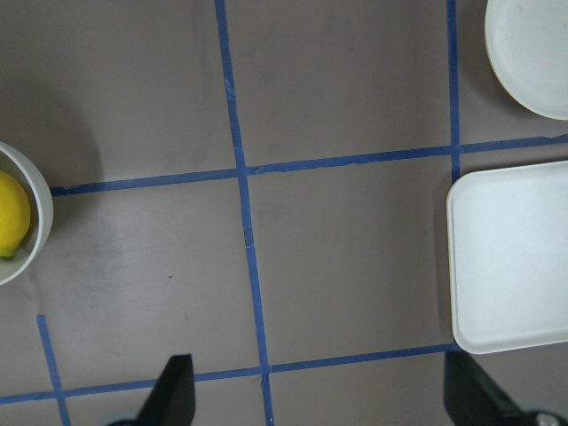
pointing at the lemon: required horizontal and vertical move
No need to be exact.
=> left by 278 mm and up by 45 mm
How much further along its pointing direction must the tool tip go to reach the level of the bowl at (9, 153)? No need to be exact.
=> 214 mm
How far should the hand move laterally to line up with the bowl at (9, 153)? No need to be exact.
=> left by 259 mm
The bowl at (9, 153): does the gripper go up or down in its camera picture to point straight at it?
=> up
